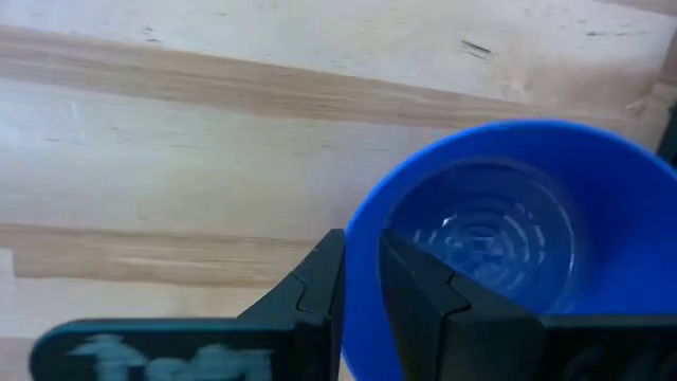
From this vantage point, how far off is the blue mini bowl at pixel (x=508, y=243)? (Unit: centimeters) The camera is 15.2 centimeters from the blue mini bowl at pixel (x=508, y=243).
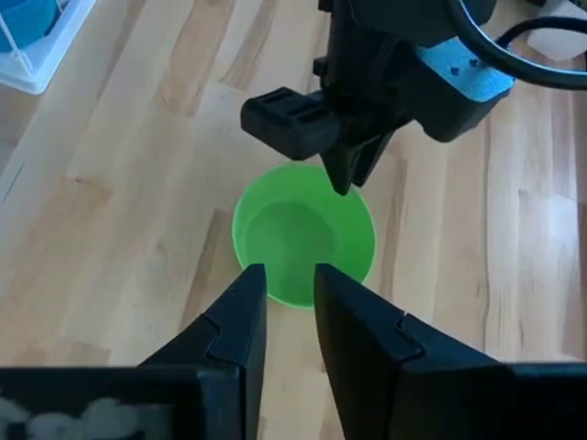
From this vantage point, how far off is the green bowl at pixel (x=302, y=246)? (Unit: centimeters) The camera is 36.0 centimeters from the green bowl at pixel (x=302, y=246).
